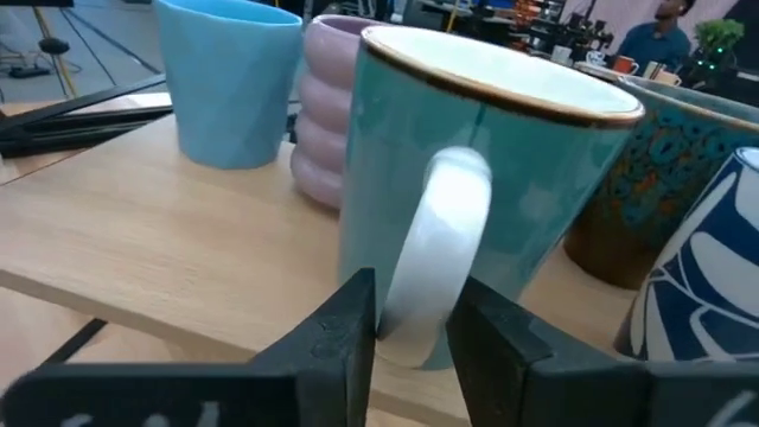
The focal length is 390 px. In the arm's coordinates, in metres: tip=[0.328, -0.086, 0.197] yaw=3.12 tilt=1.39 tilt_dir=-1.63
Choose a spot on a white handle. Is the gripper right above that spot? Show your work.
White handle: pixel (444, 236)
Spot straight below the gripper: (413, 281)
Error right in the image ~ -0.002 m
Error up in the image ~ -0.021 m, ignoring height (the point only appears above the landing spot because of the viewpoint)
Image right, in the arm's axes = (cos(yaw), sin(yaw)) = (cos(3.12), sin(3.12)) = (-1.000, 0.022)
Image up, in the arm's axes = (-sin(yaw), cos(yaw)) = (-0.022, -1.000)
Move = error right * image right + error up * image up = -0.002 * (-1.000, 0.022) + (-0.021) * (-0.022, -1.000) = (0.002, 0.021) m
Target = tip + move = (0.328, -0.086) + (0.002, 0.021) = (0.330, -0.065) m
Length of the move = sqrt(0.002**2 + 0.021**2) = 0.021 m
Lined up (within 0.02 m)? 0.021 >= 0.02, so no
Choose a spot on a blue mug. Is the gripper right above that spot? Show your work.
Blue mug: pixel (691, 322)
Spot straight below the gripper: (413, 281)
Error right in the image ~ 0.112 m
Error up in the image ~ 0.016 m, ignoring height (the point only appears below the landing spot because of the viewpoint)
Image right, in the arm's axes = (cos(yaw), sin(yaw)) = (cos(3.12), sin(3.12)) = (-1.000, 0.022)
Image up, in the arm's axes = (-sin(yaw), cos(yaw)) = (-0.022, -1.000)
Move = error right * image right + error up * image up = 0.112 * (-1.000, 0.022) + 0.016 * (-0.022, -1.000) = (-0.112, -0.014) m
Target = tip + move = (0.328, -0.086) + (-0.112, -0.014) = (0.216, -0.100) m
Length of the move = sqrt((-0.112)**2 + (-0.014)**2) = 0.113 m
Lined up (within 0.02 m)? 0.113 >= 0.02, so no
